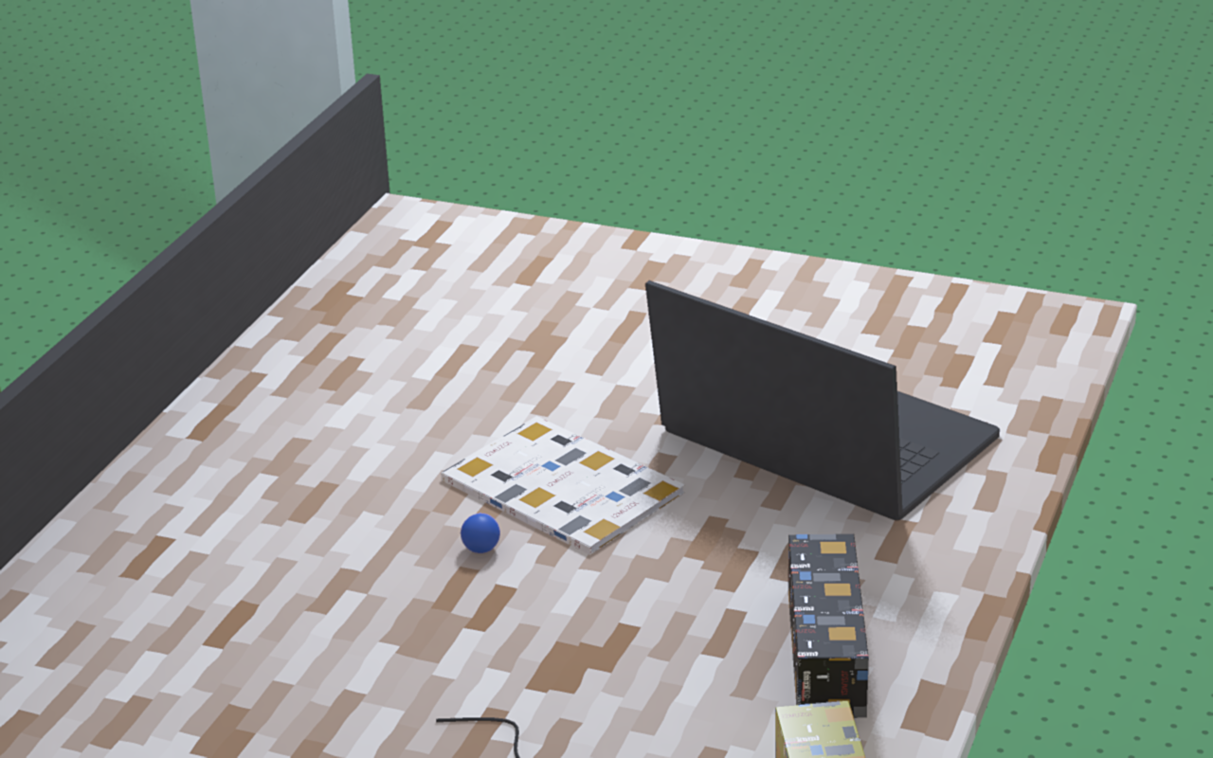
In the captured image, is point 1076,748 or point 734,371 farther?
point 1076,748

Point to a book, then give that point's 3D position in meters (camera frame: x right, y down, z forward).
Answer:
(563, 484), at (-0.048, 0.117, 2.621)

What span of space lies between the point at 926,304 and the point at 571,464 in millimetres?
575

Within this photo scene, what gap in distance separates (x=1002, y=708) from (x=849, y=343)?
846mm

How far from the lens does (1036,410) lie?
9.005ft

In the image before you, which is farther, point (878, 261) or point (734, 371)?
point (878, 261)

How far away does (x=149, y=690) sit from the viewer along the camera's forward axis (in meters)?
2.345

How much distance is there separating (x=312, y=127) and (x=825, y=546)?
103.6 cm

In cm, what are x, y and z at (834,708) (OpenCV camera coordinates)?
(21.1, 30.5, 218.6)

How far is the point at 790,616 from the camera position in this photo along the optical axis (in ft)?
7.836

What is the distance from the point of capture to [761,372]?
256.6 centimetres

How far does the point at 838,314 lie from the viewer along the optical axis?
2956mm

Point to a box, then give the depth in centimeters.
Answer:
(827,622), 228.4 centimeters

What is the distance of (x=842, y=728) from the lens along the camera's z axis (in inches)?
85.08

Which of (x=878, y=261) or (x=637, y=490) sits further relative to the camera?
(x=878, y=261)

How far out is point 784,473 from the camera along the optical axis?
8.641ft

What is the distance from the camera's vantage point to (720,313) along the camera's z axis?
8.387ft

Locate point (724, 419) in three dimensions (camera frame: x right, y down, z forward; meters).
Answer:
(0.132, 0.045, 2.649)

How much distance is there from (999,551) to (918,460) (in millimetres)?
176
